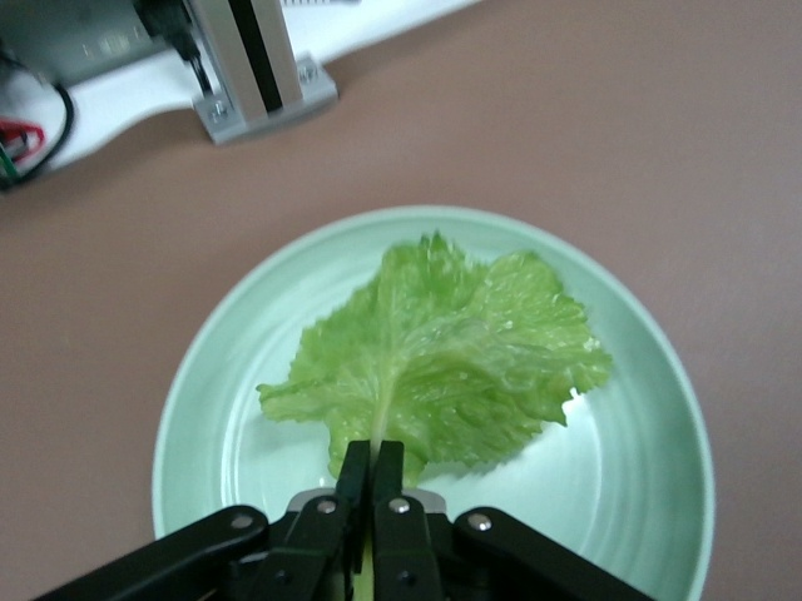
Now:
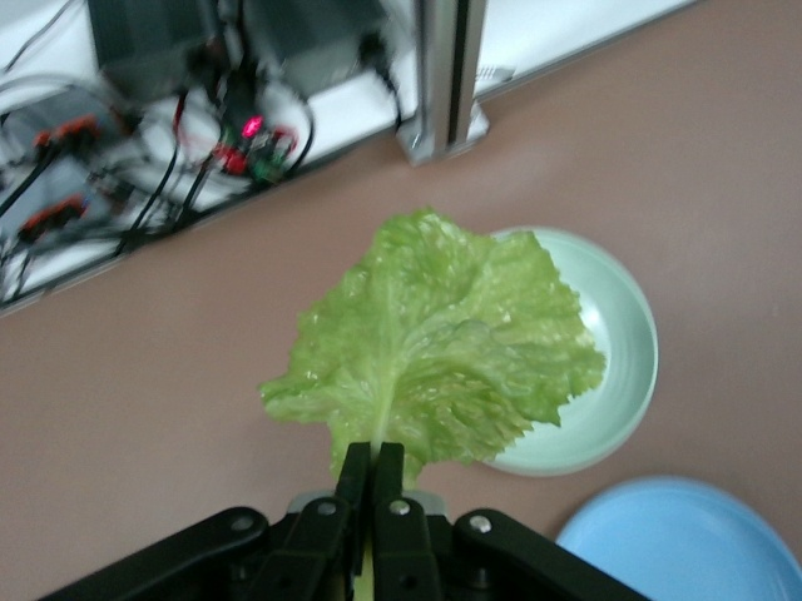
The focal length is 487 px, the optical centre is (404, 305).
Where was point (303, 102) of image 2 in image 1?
[59, 91]
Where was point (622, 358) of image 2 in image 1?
[627, 444]
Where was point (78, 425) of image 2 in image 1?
out of view
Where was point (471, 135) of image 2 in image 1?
[310, 100]
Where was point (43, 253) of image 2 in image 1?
out of view
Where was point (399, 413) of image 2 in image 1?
moved
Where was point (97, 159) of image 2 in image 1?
out of view
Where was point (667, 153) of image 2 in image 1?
[624, 102]
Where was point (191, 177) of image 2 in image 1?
out of view
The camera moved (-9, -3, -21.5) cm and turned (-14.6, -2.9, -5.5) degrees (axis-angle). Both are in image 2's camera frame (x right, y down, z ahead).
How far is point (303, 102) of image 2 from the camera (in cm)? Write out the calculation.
In image 1: (59, 91)
Lens distortion: small
Without the rotation = (59, 91) rotated by (14.6, 2.9, 5.5) degrees = (71, -106)
Disparity in x = 71 - 303 = -232 px
Pixels from centre = 71 - 404 = -333 px
Depth = (focal length * move right - pixels from centre * move ahead) / disparity = (487 * (-9) - (-333) * (-21.5)) / (-232) = (-4383 - 7159.5) / (-232) = -11542.5 / (-232) = 49.8 cm
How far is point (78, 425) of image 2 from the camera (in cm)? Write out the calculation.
In image 1: out of view, so can't triangulate
Depth by eye ≈ 42.5 cm
